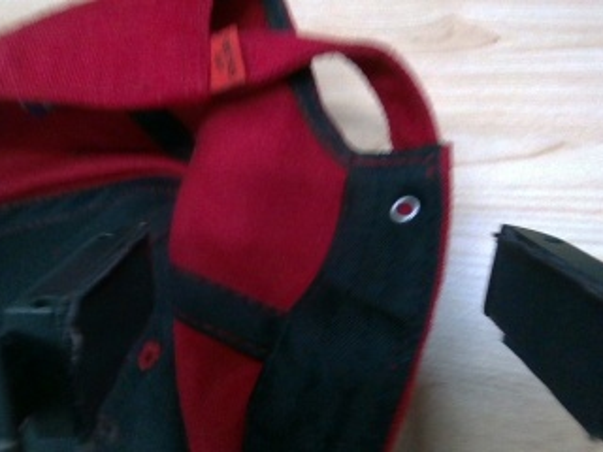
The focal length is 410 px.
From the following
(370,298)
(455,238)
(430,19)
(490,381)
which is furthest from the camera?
(430,19)

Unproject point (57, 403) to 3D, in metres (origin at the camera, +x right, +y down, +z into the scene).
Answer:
(-0.038, 0.028, 0.061)

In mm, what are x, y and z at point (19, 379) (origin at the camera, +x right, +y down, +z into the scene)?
(-43, 23, 59)

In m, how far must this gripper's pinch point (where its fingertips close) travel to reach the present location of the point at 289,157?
0.028

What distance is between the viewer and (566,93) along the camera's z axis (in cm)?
17.9

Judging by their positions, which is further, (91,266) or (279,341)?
(279,341)

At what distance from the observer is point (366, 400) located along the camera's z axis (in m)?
0.092

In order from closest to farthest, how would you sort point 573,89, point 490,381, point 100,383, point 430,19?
point 100,383 < point 490,381 < point 573,89 < point 430,19

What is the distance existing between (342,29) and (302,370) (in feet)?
0.579

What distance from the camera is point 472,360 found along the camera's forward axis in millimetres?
131

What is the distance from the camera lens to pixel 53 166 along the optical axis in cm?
16.0

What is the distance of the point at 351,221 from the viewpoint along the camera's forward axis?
0.109 metres

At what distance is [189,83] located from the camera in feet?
0.391

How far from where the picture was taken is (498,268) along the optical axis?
3.67 inches

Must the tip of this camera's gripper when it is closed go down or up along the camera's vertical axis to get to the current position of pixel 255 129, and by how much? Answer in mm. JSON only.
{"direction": "up", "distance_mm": 36}

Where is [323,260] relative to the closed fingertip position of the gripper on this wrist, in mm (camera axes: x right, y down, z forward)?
(3, 3, -3)

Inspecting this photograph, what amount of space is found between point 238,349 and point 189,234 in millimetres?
35

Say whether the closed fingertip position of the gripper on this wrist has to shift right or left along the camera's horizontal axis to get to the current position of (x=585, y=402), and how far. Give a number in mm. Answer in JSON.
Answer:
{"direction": "right", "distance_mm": 45}

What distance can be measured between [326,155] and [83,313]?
8.0 cm

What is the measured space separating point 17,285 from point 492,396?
17.3cm

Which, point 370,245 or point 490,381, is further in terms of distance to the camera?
point 490,381

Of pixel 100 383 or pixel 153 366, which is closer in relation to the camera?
pixel 100 383

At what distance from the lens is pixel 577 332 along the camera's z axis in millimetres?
72

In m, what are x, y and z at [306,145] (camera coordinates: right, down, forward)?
(0.001, -0.024, 0.121)

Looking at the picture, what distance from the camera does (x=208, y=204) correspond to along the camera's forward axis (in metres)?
0.115

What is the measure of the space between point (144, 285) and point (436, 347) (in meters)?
0.093
